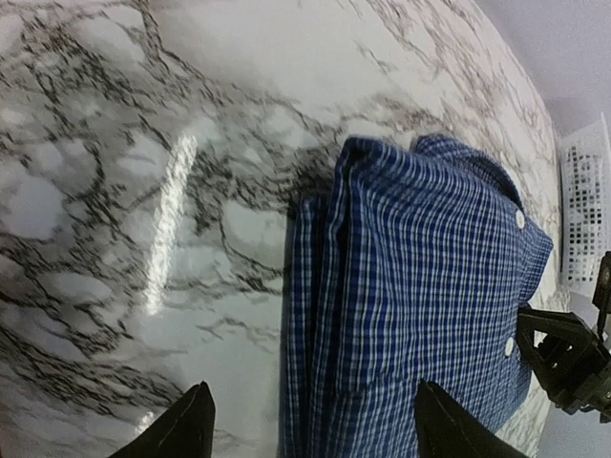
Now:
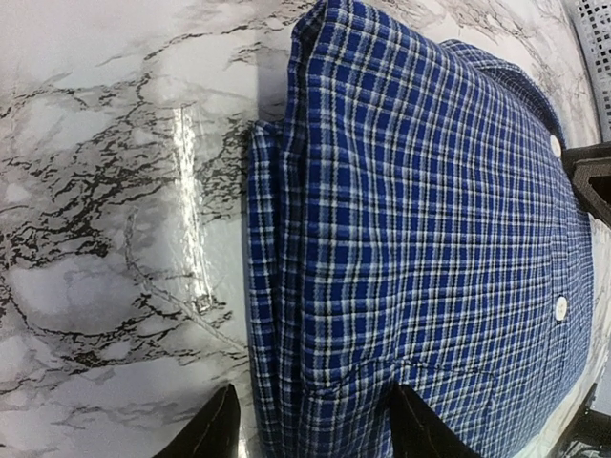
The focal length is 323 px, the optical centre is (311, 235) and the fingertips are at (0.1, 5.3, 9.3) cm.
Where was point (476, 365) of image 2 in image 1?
[450, 385]
